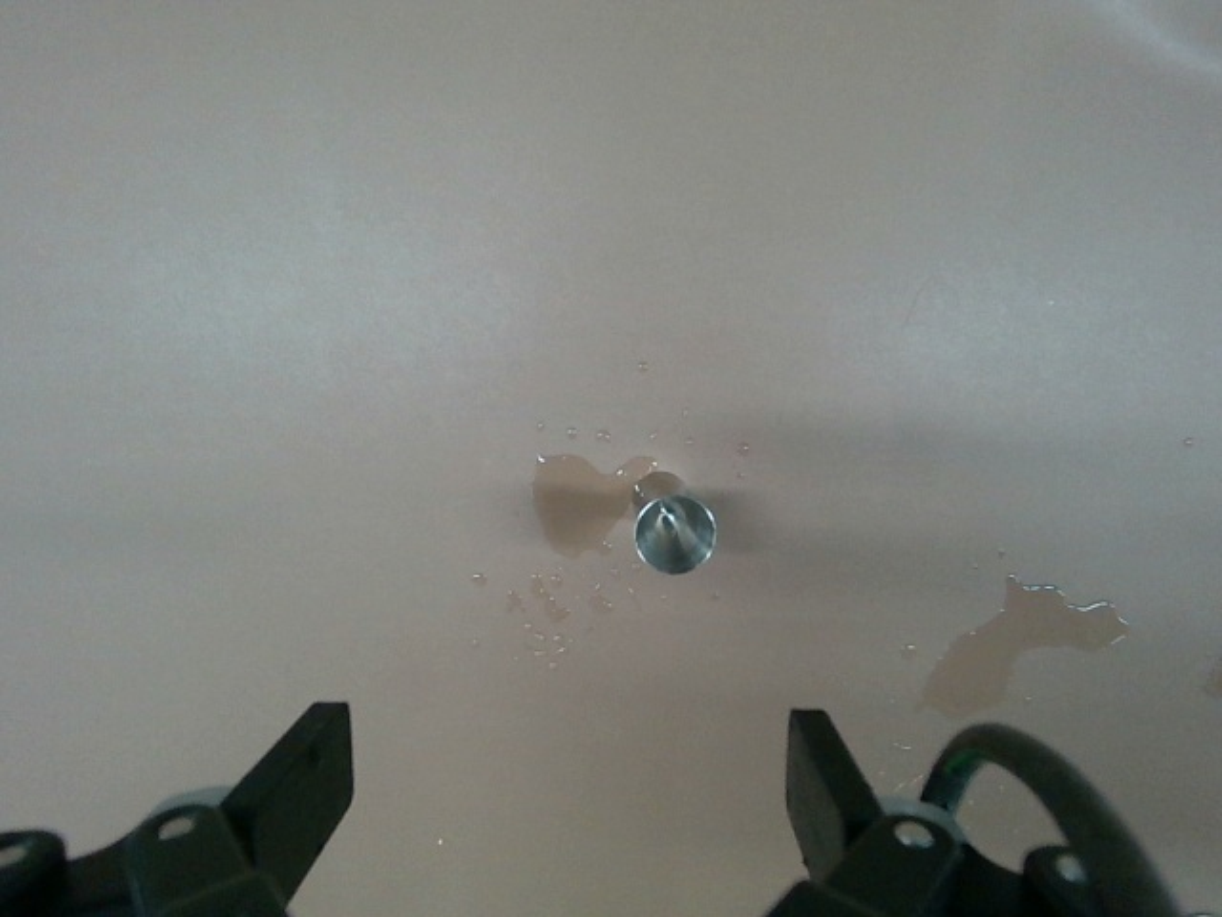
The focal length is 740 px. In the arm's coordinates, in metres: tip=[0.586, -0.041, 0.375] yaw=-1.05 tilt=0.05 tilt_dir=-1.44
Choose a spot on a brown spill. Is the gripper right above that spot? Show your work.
Brown spill: pixel (583, 501)
Where the gripper would land: (579, 496)
Gap right in the picture ~ 0.002 m
Gap up in the picture ~ -0.004 m
Picture right, in the arm's axes = (cos(yaw), sin(yaw)) = (cos(-1.05), sin(-1.05)) = (0.498, -0.867)
Picture up, in the arm's axes = (-sin(yaw), cos(yaw)) = (0.867, 0.498)
Move = gap right * picture right + gap up * picture up = 0.002 * (0.498, -0.867) + (-0.004) * (0.867, 0.498) = (-0.002, -0.004) m
Target = tip + move = (0.586, -0.041) + (-0.002, -0.004) = (0.584, -0.045) m
Length of the move = sqrt((-0.002)**2 + (-0.004)**2) = 0.004 m
Lined up (within 0.02 m)? 0.004 < 0.02, so yes
